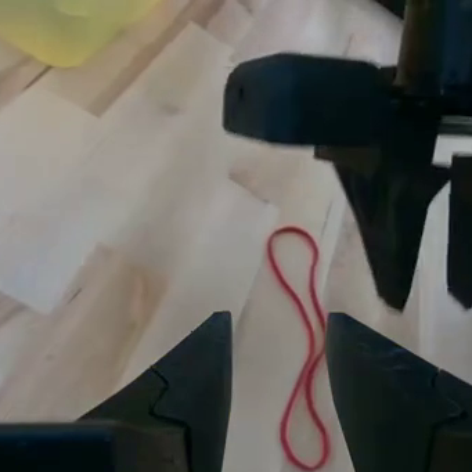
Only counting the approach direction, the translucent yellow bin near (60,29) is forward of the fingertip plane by 19.2 cm.
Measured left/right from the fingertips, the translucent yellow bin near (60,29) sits 11.6 cm to the left.
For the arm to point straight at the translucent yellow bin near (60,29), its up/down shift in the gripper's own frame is 8.9 cm up.
